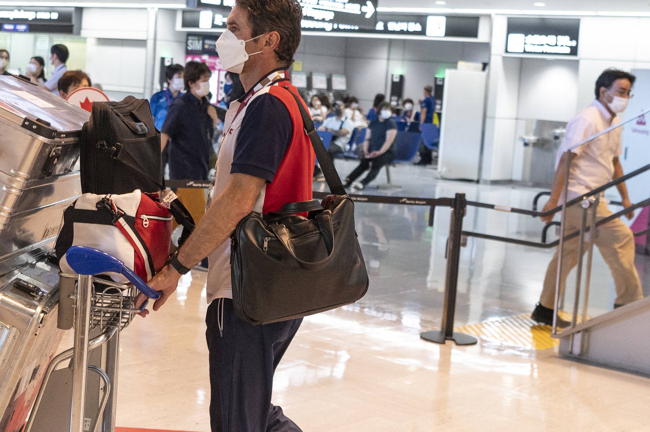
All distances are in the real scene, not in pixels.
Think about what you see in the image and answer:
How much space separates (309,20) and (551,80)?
7.25m

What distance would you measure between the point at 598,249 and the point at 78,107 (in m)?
4.18

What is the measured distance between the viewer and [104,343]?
2.91 metres

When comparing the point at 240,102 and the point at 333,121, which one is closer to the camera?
the point at 240,102

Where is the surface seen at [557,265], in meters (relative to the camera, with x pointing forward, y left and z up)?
(6.77, -1.50, -0.32)

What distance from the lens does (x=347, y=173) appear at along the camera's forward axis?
1846 centimetres

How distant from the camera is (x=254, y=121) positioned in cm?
261

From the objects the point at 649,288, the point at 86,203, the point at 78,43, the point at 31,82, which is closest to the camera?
the point at 86,203

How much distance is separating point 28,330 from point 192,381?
267 cm

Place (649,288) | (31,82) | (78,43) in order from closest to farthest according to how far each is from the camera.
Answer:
(31,82) → (649,288) → (78,43)

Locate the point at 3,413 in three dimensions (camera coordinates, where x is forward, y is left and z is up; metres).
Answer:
(2.48, 0.79, -0.48)

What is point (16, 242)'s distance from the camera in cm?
245

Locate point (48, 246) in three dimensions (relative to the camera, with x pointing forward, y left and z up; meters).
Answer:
(2.79, 0.77, -0.09)

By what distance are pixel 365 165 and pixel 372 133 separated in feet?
1.94

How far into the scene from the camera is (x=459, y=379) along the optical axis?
217 inches

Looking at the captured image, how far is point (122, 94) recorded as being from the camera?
950 inches

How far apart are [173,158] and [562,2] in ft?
28.7

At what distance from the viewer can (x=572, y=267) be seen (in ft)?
21.2

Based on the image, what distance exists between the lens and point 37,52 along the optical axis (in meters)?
26.7

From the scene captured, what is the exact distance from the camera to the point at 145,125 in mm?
2578

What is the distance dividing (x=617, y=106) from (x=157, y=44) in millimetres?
16591

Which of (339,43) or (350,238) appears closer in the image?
(350,238)

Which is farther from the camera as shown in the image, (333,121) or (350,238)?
(333,121)
